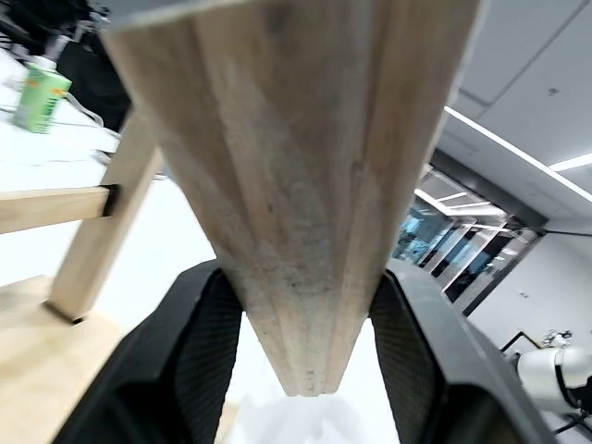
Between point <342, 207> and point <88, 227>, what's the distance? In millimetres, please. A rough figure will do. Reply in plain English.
The segment joining point <342, 207> and point <88, 227> has a length of 268 millimeters.
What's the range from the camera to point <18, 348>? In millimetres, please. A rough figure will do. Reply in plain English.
The distance between the lens and point <18, 348> is 210 millimeters.
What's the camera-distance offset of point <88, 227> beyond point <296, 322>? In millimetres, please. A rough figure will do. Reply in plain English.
The depth of point <88, 227> minus the depth of point <296, 322> comes out to 157 millimeters.
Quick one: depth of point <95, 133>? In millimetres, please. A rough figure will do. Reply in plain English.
The depth of point <95, 133> is 766 millimeters.
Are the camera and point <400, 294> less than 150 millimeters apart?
yes
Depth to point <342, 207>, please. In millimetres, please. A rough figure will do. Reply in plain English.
The camera is separated from point <342, 207> by 56 millimeters.
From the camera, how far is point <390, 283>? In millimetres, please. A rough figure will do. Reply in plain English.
Point <390, 283> sits 69 millimeters from the camera.
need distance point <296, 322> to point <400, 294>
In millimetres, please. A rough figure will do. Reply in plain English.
The distance of point <296, 322> from point <400, 294> is about 34 millimeters.
